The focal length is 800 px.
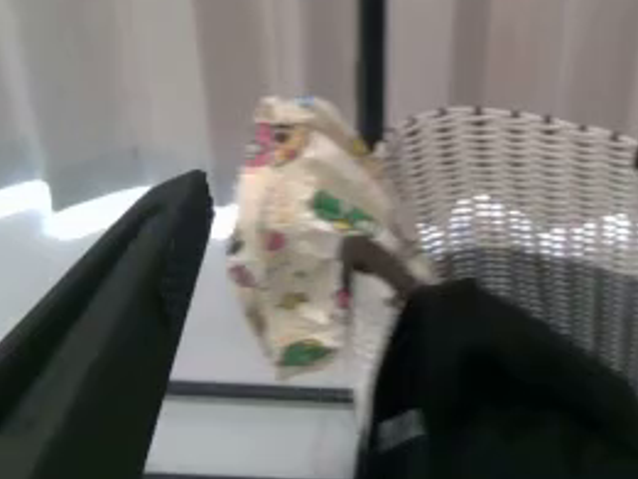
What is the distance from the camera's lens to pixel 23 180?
1426mm

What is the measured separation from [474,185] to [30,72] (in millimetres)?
833

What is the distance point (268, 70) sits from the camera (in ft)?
4.293

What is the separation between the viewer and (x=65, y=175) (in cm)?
139.7

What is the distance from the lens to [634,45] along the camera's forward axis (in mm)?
1214

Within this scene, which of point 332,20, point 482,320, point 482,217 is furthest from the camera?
point 332,20

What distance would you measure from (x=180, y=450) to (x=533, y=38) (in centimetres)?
78.2

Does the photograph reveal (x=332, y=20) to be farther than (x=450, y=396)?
Yes

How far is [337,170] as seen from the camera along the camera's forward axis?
1.650 feet

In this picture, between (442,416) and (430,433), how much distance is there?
0.62 inches

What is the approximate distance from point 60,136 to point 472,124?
0.868 meters

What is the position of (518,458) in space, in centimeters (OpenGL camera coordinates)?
(10.2, -11.0, -39.6)

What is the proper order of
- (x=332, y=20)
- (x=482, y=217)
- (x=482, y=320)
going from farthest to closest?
(x=332, y=20)
(x=482, y=217)
(x=482, y=320)

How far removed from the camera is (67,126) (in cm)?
139.1

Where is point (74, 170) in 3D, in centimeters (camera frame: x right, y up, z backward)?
(-39.9, 11.8, -140.5)

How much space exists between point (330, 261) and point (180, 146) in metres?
0.926

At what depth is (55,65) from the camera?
4.349 feet

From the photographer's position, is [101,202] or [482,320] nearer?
[482,320]

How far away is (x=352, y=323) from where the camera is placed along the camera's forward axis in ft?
1.782

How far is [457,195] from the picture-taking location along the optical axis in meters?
0.761

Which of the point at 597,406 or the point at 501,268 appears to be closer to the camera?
the point at 597,406

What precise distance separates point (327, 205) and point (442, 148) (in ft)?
0.879

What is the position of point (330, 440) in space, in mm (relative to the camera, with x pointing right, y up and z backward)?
(18, -241, -977)
